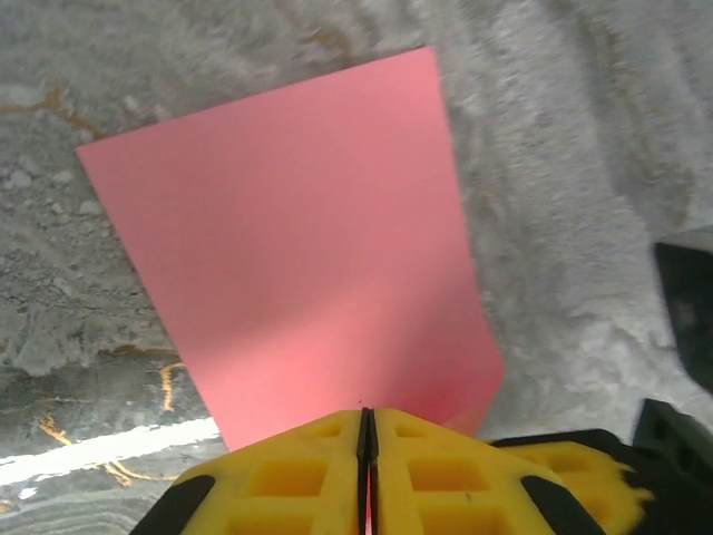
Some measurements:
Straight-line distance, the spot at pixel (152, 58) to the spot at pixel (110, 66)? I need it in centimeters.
0.8 cm
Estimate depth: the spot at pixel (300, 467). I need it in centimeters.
7.1 cm
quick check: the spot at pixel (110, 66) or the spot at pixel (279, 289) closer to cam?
the spot at pixel (110, 66)
